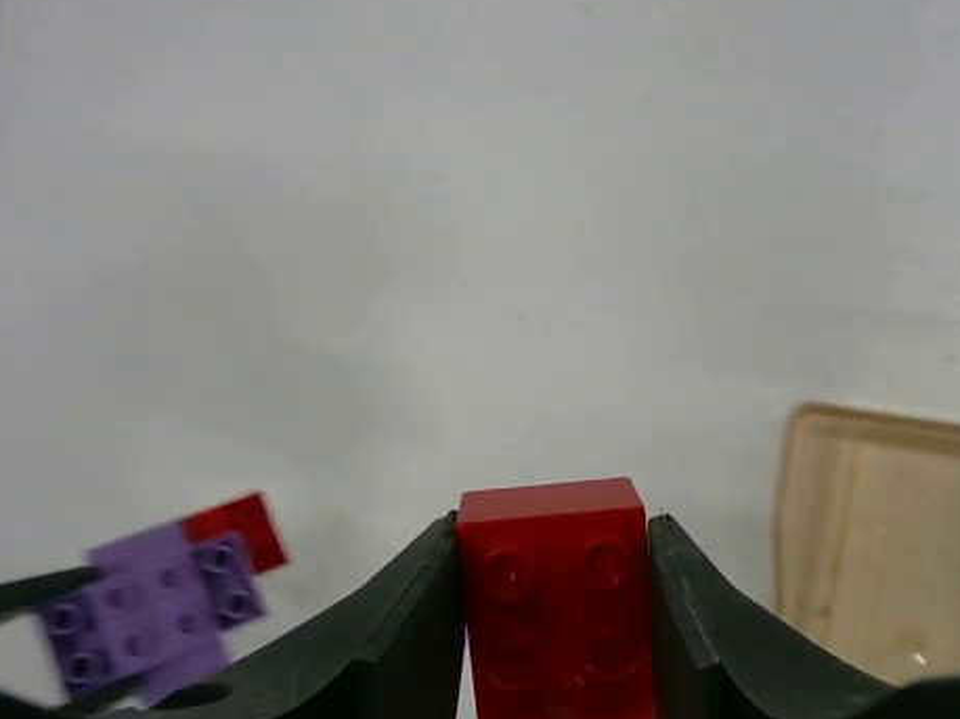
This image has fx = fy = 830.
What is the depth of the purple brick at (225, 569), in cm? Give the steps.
Actual size ~ 2.9 cm
Opposite edges: (216, 540), (243, 621)
Apparent size = sqrt((243 - 216)**2 + (621 - 540)**2) = 85 px
Depth = focal length * actual size / apparent size = 830 * 2.9 / 85 = 28.3 cm
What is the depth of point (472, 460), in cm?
37.6
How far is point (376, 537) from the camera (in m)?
0.40
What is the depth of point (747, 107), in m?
0.32
